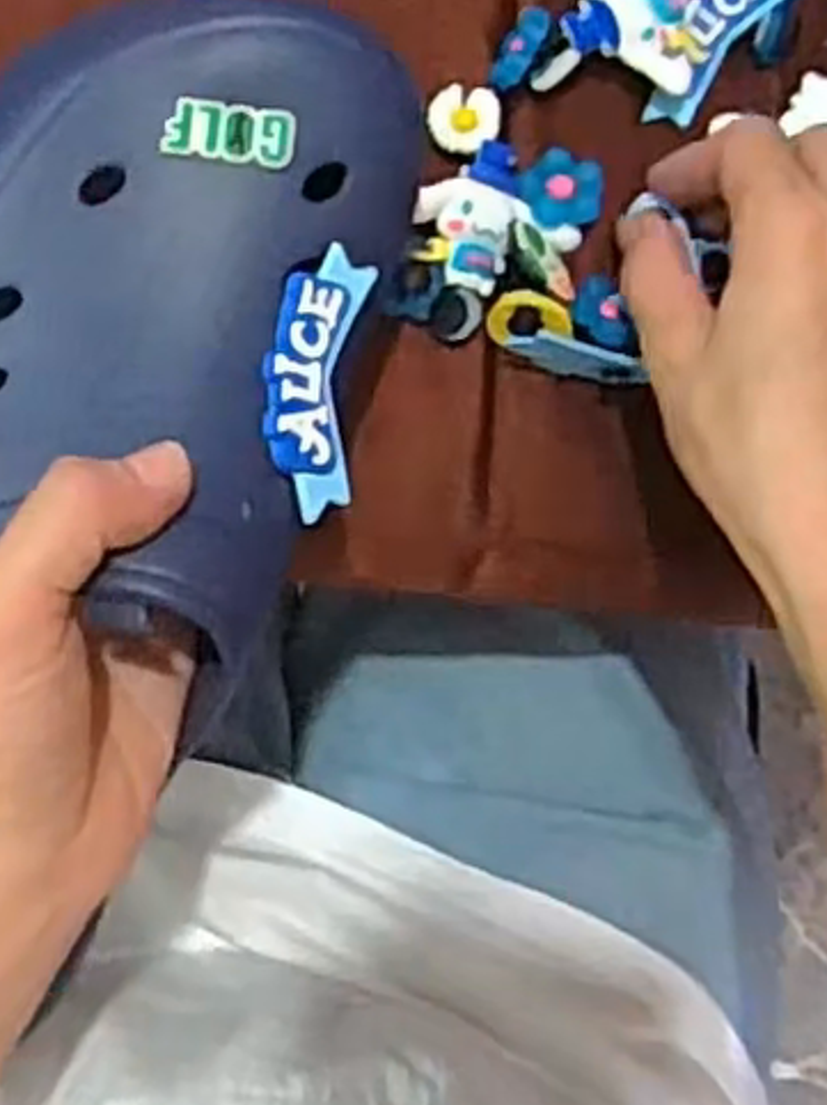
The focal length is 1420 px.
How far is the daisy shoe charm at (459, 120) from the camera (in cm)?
41.3
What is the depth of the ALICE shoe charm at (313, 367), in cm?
33.4
